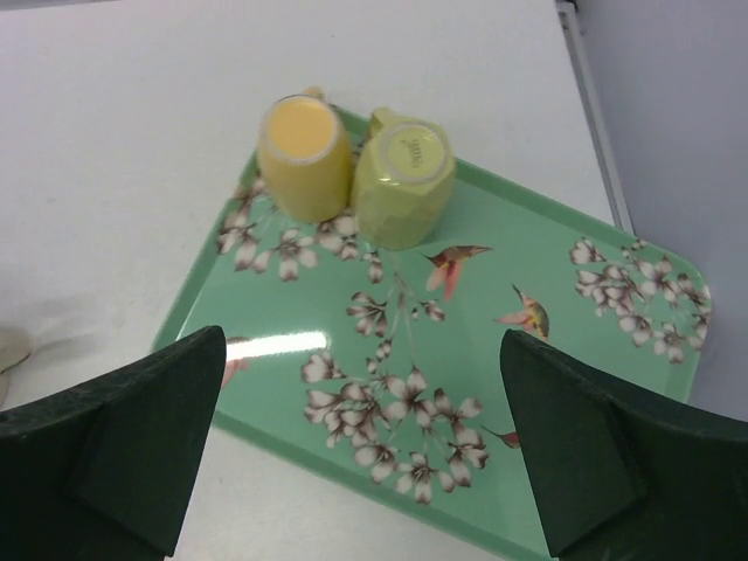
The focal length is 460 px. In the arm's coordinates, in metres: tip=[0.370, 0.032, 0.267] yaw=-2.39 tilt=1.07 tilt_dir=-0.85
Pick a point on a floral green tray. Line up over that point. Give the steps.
Floral green tray: pixel (362, 367)
Spot straight below the gripper: (353, 359)
Offset right in the picture ≈ 0.009 m
Offset up in the picture ≈ -0.007 m
Picture right, in the arm's axes = (cos(yaw), sin(yaw)) = (cos(-2.39), sin(-2.39)) = (-0.731, -0.683)
Picture up, in the arm's axes = (-sin(yaw), cos(yaw)) = (0.683, -0.731)
Move = offset right × picture right + offset up × picture up = 0.009 × (-0.731, -0.683) + (-0.007) × (0.683, -0.731) = (-0.011, -0.001) m
New position = tip + move = (0.370, 0.032) + (-0.011, -0.001) = (0.359, 0.031) m
Length of the move = √((-0.011)² + (-0.001)²) = 0.011 m
Lined up before the move (within 0.02 m)? 0.011 < 0.02, so yes
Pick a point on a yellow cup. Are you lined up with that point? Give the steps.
Yellow cup: pixel (305, 160)
Spot straight below the gripper: (353, 359)
Offset right in the picture ≈ -0.037 m
Offset up in the picture ≈ 0.138 m
Picture right, in the arm's axes = (cos(yaw), sin(yaw)) = (cos(-2.39), sin(-2.39)) = (-0.731, -0.683)
Picture up, in the arm's axes = (-sin(yaw), cos(yaw)) = (0.683, -0.731)
Move = offset right × picture right + offset up × picture up = -0.037 × (-0.731, -0.683) + 0.138 × (0.683, -0.731) = (0.121, -0.076) m
New position = tip + move = (0.370, 0.032) + (0.121, -0.076) = (0.491, -0.044) m
Length of the move = √(0.121² + (-0.076)²) = 0.143 m
Lined up (within 0.02 m)? 0.143 ≥ 0.02, so no
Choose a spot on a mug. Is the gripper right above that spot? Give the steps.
Mug: pixel (406, 168)
Spot straight below the gripper: (353, 359)
Offset right in the picture ≈ 0.035 m
Offset up in the picture ≈ 0.129 m
Picture right, in the arm's axes = (cos(yaw), sin(yaw)) = (cos(-2.39), sin(-2.39)) = (-0.731, -0.683)
Picture up, in the arm's axes = (-sin(yaw), cos(yaw)) = (0.683, -0.731)
Move = offset right × picture right + offset up × picture up = 0.035 × (-0.731, -0.683) + 0.129 × (0.683, -0.731) = (0.063, -0.118) m
New position = tip + move = (0.370, 0.032) + (0.063, -0.118) = (0.433, -0.086) m
Length of the move = √(0.063² + (-0.118)²) = 0.134 m
Lined up (within 0.02 m)? 0.134 ≥ 0.02, so no
